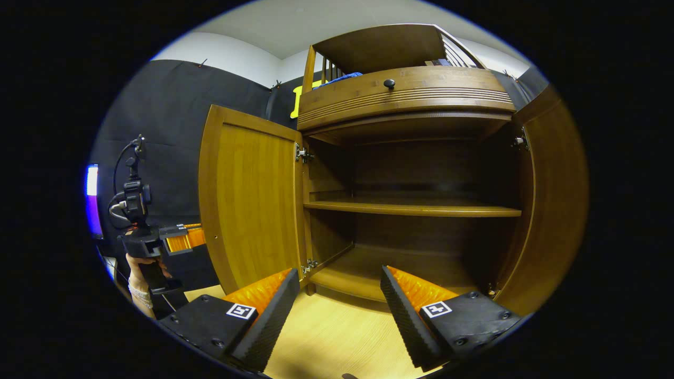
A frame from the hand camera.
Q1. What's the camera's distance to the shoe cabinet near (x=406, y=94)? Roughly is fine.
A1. 295 millimetres

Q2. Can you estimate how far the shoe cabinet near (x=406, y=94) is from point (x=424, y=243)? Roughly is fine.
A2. 604 millimetres

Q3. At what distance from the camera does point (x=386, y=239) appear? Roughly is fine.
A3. 675 millimetres

